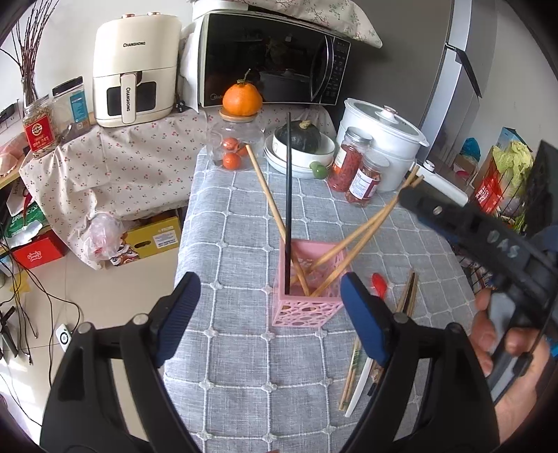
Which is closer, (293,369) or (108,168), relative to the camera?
(293,369)

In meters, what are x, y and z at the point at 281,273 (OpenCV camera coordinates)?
(0.012, 0.052, 0.204)

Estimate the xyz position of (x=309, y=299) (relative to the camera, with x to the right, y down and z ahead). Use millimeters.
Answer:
(37, 74, 187)

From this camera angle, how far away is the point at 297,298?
0.186 metres

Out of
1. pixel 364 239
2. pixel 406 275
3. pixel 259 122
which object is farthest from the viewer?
pixel 259 122

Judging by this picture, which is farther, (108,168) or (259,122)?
(259,122)

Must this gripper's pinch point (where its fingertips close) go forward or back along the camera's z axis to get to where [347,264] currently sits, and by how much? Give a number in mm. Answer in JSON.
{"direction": "forward", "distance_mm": 77}

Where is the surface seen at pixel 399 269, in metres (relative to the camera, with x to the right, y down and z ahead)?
(0.245, 0.095, 0.343)

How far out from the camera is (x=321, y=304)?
0.201 meters

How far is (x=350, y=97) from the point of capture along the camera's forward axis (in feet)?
2.417

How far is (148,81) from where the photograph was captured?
1.187 feet

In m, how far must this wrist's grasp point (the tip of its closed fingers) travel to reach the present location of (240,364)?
0.163

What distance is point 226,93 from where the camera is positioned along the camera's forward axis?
36.8cm

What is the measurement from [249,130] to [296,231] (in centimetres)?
24.6

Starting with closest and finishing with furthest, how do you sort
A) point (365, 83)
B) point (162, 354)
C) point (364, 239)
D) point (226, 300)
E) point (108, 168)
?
1. point (162, 354)
2. point (364, 239)
3. point (226, 300)
4. point (108, 168)
5. point (365, 83)

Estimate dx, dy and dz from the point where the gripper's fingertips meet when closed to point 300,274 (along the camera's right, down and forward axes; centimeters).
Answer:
(3.5, 2.8, 10.6)

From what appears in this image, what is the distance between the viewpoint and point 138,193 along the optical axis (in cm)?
51.1

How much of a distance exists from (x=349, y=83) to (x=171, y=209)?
32.61 inches

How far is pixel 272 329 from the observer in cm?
25.1

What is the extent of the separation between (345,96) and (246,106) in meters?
0.603

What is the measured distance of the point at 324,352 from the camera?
233mm

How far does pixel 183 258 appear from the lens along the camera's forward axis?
12.61 inches

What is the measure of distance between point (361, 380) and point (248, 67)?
63.9cm

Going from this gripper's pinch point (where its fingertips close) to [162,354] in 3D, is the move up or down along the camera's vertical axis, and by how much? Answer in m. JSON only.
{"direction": "down", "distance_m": 0.017}

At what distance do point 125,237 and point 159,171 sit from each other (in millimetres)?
217

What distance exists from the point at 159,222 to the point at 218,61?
0.459 m

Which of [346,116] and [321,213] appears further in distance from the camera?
[346,116]
